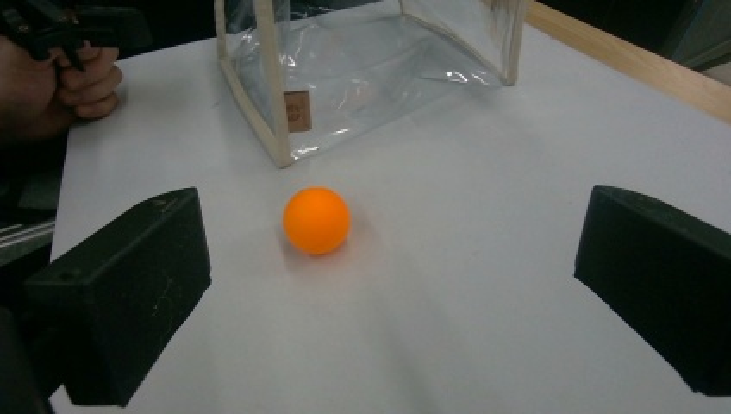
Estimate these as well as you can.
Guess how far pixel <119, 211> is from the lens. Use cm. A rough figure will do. Roughly 27 cm.
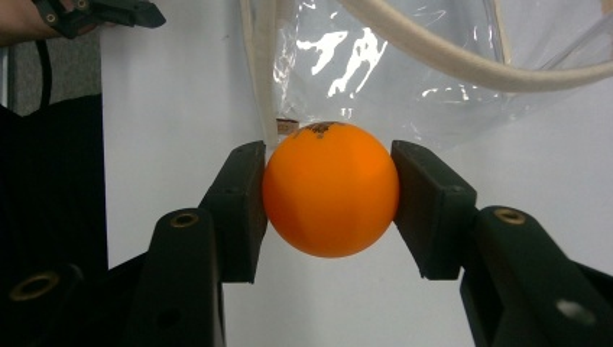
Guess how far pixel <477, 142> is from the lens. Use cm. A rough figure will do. Roughly 29 cm.
